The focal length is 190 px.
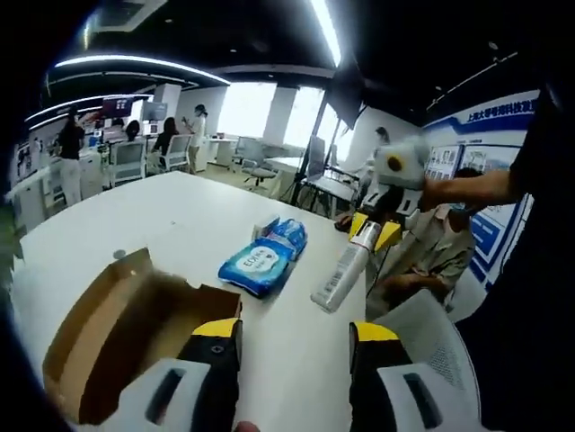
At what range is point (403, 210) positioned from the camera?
230 millimetres

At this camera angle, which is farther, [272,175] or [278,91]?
[278,91]

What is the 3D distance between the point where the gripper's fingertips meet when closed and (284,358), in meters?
0.21

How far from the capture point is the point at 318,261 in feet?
1.78

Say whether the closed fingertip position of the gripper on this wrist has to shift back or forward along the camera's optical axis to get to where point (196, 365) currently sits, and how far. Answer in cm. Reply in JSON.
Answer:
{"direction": "back", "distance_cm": 7.1}

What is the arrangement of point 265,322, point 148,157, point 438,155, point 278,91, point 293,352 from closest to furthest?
point 293,352, point 265,322, point 148,157, point 438,155, point 278,91

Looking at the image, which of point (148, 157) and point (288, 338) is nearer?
point (288, 338)

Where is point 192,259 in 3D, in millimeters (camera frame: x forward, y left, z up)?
(407, 249, -61)

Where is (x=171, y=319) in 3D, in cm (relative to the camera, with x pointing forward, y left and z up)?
(25.3, 21.7, -14.7)

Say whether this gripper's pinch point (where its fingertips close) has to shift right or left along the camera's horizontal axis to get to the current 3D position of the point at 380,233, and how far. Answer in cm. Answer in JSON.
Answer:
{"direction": "right", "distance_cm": 10.9}

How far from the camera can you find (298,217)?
786 millimetres

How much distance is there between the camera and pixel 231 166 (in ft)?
13.31

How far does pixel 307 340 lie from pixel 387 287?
749 millimetres

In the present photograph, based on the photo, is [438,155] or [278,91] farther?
[278,91]

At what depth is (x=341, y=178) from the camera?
2.04 m

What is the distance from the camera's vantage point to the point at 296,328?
32.4cm

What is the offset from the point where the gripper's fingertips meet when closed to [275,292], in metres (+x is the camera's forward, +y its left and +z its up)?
(0.271, 0.042, -0.074)

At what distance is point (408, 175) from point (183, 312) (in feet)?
1.40

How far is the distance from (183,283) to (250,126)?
475.8 cm

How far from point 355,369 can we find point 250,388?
233 mm

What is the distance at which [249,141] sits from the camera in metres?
3.78

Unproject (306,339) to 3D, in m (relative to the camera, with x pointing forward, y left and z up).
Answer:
(0.307, -0.020, -0.192)

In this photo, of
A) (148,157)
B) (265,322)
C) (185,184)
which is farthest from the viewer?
(148,157)

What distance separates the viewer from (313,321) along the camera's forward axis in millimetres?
348

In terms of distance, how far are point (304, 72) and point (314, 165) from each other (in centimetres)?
348.8

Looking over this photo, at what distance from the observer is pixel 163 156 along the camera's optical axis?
6.820ft

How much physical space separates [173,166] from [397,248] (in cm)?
296.4
